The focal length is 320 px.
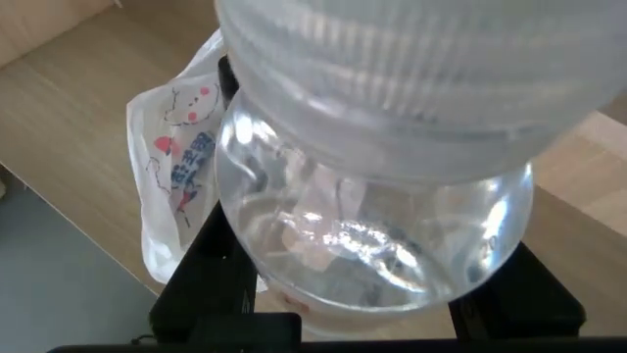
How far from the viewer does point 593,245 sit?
1.620ft

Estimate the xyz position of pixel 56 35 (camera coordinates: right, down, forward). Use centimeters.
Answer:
(-45.6, -24.6, 55.9)

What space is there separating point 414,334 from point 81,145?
54.2cm

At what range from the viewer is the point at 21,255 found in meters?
1.01

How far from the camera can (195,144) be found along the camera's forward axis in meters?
0.49

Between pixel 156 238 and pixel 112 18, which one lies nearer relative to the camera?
pixel 156 238

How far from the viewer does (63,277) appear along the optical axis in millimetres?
1001

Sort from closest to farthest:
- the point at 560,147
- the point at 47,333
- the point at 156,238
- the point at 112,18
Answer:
the point at 156,238 < the point at 560,147 < the point at 112,18 < the point at 47,333

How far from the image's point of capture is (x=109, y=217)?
1.425 feet

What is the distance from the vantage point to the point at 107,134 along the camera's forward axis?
488 millimetres

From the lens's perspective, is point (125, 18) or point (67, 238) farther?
point (67, 238)

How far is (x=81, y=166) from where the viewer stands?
462 mm

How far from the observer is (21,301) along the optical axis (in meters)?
0.96

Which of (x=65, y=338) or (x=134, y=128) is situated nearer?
(x=134, y=128)

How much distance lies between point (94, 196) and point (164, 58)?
0.27 metres

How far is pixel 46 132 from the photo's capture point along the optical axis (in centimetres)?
48.0

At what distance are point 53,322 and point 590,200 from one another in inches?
53.71

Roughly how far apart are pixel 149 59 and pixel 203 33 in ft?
0.36

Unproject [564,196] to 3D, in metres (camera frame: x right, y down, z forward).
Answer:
(0.409, 0.035, 0.521)

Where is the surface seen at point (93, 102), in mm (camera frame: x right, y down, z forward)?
(-356, -117, 511)

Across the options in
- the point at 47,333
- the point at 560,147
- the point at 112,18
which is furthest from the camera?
the point at 47,333

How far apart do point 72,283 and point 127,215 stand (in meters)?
0.81

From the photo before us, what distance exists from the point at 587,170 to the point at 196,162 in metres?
0.57
